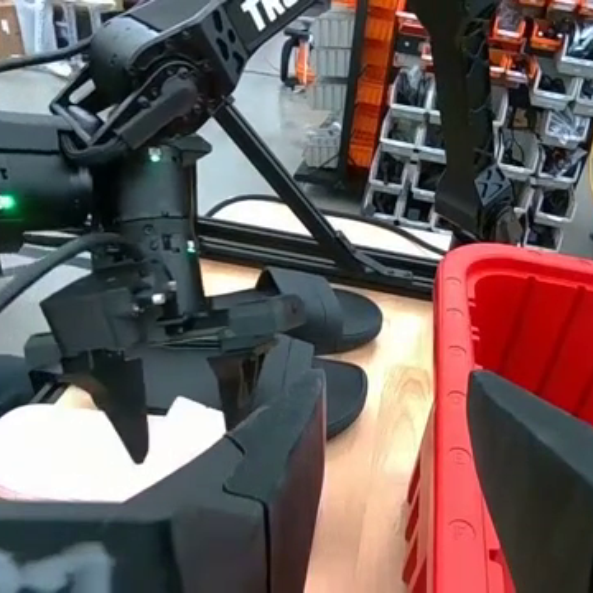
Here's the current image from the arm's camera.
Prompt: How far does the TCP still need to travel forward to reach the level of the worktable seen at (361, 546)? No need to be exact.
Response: 0.20 meters

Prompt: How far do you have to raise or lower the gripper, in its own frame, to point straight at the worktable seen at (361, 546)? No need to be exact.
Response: Down by 0.25 meters

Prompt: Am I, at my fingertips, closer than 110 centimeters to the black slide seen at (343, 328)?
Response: Yes

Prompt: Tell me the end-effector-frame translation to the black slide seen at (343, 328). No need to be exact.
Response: Left by 0.01 meters / down by 0.17 meters / forward by 0.41 meters

